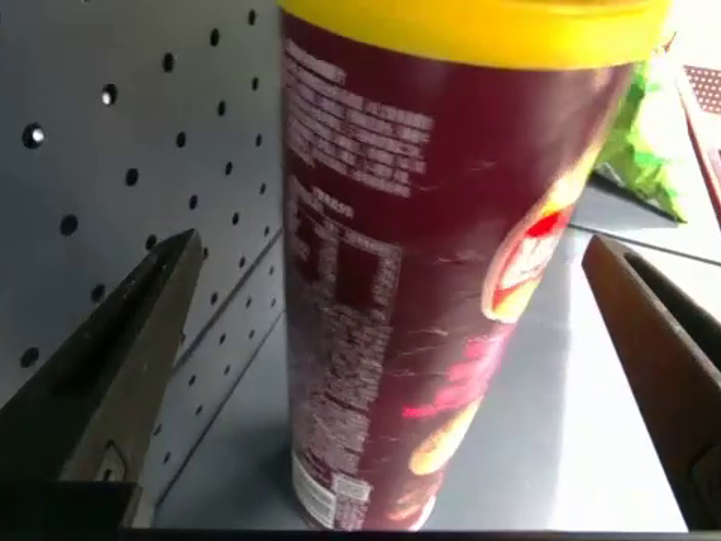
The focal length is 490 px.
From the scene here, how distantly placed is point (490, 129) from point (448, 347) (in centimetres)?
5.1

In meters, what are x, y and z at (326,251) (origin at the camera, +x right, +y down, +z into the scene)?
(-0.007, -0.004, 0.099)

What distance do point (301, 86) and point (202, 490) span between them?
178 mm

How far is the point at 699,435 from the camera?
0.08 meters

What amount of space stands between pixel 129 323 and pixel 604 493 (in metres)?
0.21

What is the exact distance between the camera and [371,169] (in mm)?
82

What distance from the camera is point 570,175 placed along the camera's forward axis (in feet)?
0.28

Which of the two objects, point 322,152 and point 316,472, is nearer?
point 322,152

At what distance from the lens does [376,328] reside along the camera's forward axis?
105mm

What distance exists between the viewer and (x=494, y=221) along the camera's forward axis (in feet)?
0.29

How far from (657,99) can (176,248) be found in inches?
15.89

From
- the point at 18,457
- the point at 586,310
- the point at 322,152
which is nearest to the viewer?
the point at 18,457

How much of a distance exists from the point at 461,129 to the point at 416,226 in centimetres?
1.8

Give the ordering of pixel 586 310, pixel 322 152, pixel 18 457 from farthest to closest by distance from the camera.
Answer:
pixel 586 310 > pixel 322 152 > pixel 18 457

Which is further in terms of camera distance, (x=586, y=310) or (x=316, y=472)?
(x=586, y=310)

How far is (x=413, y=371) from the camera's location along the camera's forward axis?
11.2 centimetres

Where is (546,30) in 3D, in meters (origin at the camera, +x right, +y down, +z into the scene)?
(0.025, -0.032, 0.066)

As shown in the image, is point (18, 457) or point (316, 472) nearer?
point (18, 457)

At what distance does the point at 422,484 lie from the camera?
153 mm

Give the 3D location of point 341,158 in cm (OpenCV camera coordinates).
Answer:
(-0.3, -1.9, 8.5)

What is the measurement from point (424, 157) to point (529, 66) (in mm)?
20

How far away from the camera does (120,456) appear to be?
0.08 m

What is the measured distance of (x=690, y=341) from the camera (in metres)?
0.09
